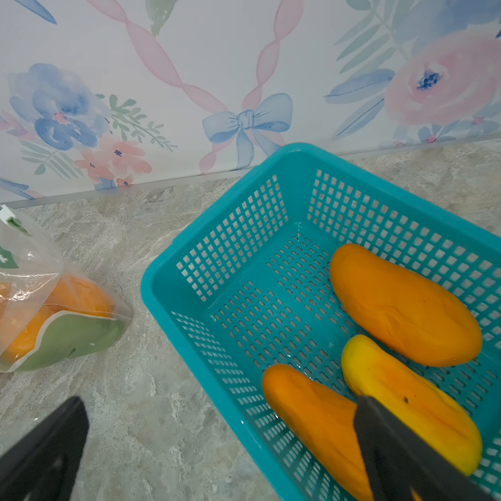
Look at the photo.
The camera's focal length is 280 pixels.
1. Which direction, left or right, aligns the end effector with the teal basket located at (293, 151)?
Right
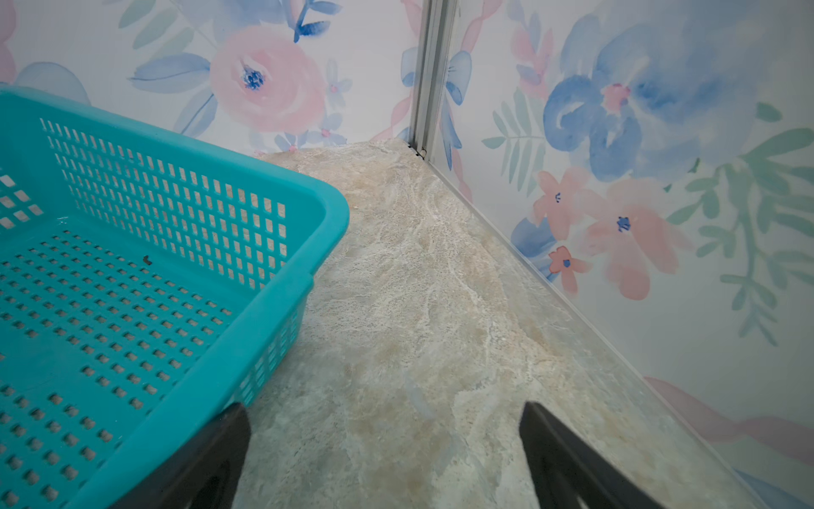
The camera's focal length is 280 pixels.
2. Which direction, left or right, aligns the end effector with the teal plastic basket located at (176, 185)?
Left
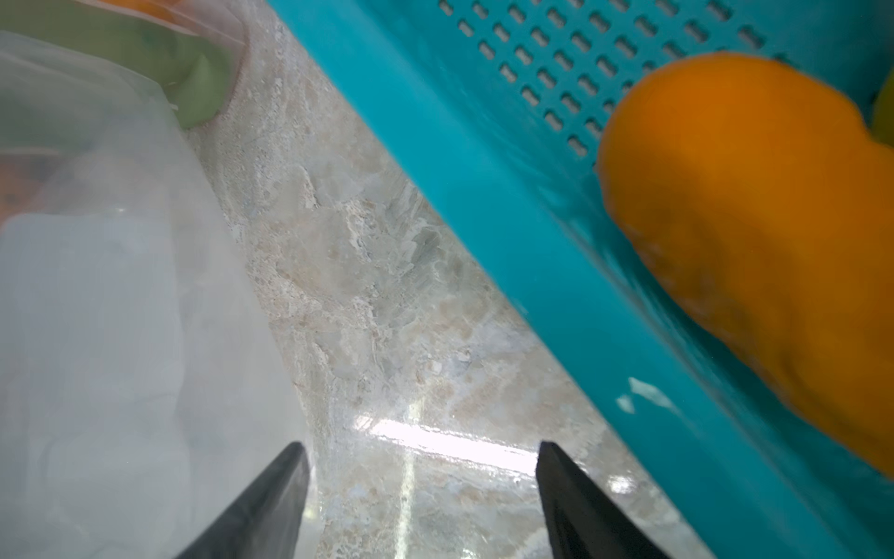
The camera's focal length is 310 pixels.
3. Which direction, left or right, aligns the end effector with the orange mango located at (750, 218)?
Right
